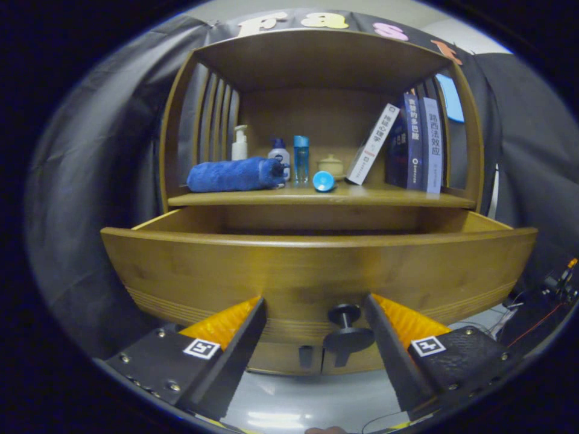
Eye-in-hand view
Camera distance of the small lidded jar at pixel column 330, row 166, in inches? Measured from the camera, the small lidded jar at pixel column 330, row 166 is 18.7 inches away.
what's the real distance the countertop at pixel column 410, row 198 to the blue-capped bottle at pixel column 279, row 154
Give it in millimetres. Measured point to point, the countertop at pixel column 410, row 198 and the blue-capped bottle at pixel column 279, row 154 are 370 millimetres apart.
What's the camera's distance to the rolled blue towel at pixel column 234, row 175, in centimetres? The rolled blue towel at pixel column 234, row 175 lies at roughly 31.4 centimetres from the camera.
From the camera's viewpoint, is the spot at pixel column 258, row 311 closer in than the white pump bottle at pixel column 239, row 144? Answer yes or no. Yes.
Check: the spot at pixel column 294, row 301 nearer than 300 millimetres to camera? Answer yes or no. Yes.
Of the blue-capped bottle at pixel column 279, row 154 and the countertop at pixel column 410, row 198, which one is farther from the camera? For the countertop at pixel column 410, row 198 versus the blue-capped bottle at pixel column 279, row 154, the deeper object is the blue-capped bottle.
